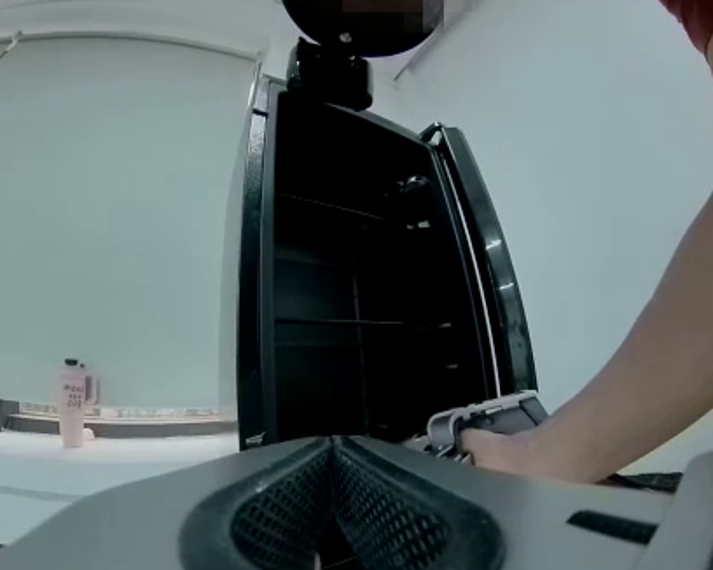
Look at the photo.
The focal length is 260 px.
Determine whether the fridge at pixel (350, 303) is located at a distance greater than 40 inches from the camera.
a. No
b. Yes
a
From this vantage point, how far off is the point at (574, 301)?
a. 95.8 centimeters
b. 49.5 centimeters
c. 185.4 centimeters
a
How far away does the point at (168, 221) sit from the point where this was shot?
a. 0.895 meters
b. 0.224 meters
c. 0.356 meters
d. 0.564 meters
a
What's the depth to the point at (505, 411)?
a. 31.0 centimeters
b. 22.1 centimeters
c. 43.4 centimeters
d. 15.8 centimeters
b
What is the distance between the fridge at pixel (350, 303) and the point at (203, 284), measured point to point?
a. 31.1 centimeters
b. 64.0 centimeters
b
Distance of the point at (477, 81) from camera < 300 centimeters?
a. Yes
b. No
a
